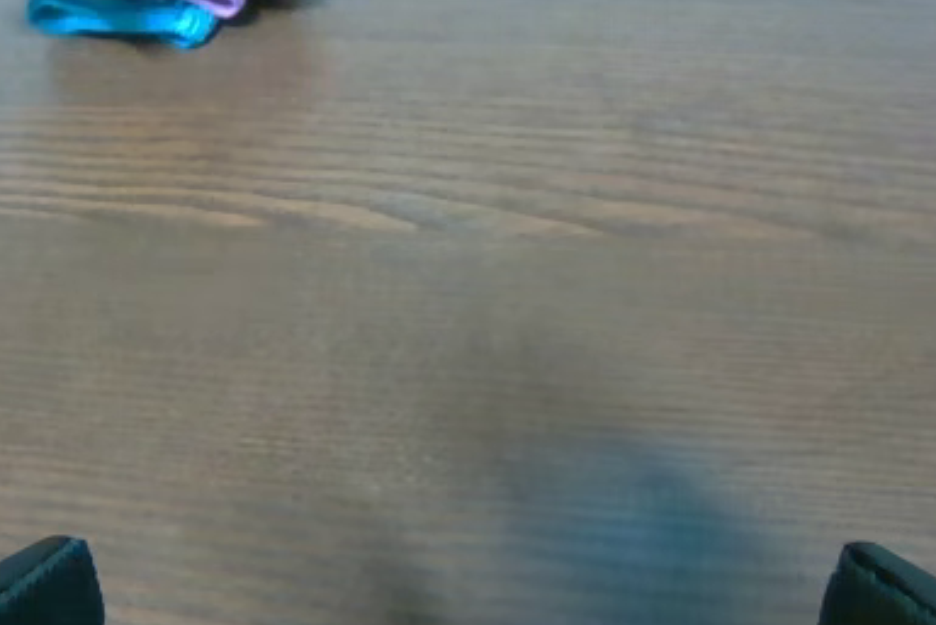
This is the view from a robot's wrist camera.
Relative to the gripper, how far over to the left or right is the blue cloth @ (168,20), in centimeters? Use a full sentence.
Compared with the fingertips, the blue cloth @ (168,20) sits off to the side by 14.6 centimeters to the left.
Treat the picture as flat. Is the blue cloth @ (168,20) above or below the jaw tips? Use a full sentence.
In the picture, the blue cloth @ (168,20) is above the jaw tips.
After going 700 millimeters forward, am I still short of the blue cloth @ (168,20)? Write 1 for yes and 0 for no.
0
